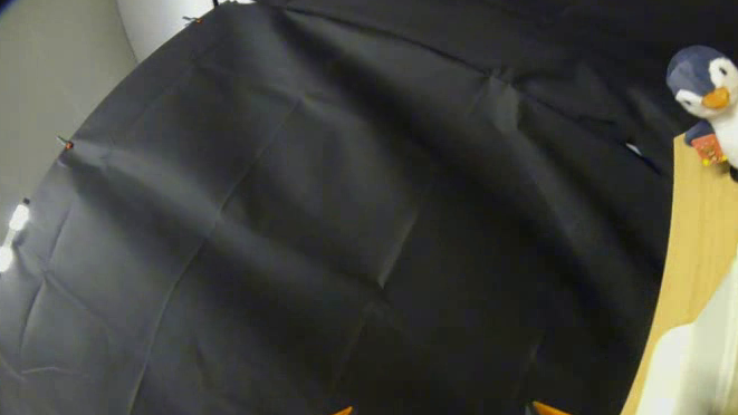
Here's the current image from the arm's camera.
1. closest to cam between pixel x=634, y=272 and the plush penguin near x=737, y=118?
The plush penguin near x=737, y=118 is nearer the lens.
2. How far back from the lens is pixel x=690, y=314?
Estimated at 322 millimeters.
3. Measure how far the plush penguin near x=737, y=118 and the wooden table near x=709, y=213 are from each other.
Straight line: 185 millimeters.
